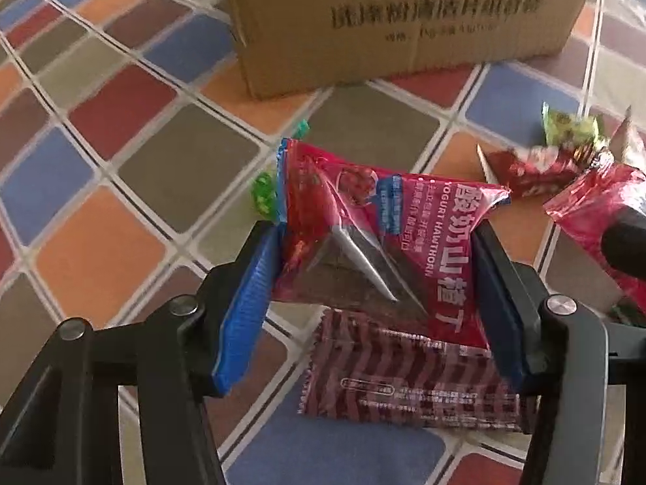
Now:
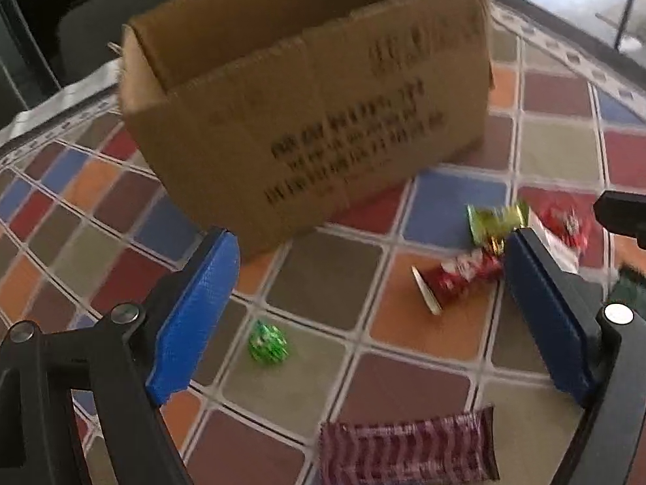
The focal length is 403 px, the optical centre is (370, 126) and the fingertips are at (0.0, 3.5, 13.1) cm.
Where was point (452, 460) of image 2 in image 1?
[484, 396]
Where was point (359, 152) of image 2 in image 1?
[449, 4]
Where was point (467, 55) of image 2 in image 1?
out of view
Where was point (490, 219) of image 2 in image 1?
[565, 123]
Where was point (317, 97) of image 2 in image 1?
out of view
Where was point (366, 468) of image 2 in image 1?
[372, 386]
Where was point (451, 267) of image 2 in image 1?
[523, 155]
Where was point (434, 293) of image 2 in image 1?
[499, 178]
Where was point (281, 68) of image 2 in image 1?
out of view
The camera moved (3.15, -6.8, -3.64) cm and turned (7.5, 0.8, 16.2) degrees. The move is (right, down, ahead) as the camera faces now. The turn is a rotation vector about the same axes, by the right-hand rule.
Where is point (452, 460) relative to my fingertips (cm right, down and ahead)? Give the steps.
Same point in image 1: (484, 396)
Lens distortion: too large to triangulate
Depth ≈ 15.2 cm
Right of the camera ≈ 4.3 cm
Down from the camera ≈ 17.3 cm
Offset = (right, down, depth) - fingertips = (4.3, 17.3, 15.2) - (0.0, 3.5, 13.1) = (4.3, 13.8, 2.1) cm
Would closing now pinch that exact spot? no
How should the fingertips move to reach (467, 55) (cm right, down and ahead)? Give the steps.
Same point in image 1: out of view, so can't triangulate
Depth ≈ 25.5 cm
Right of the camera ≈ 6.3 cm
Down from the camera ≈ -4.7 cm
Offset = (right, down, depth) - fingertips = (6.3, -4.7, 25.5) - (0.0, 3.5, 13.1) = (6.3, -8.2, 12.4) cm
Would closing now pinch that exact spot? no
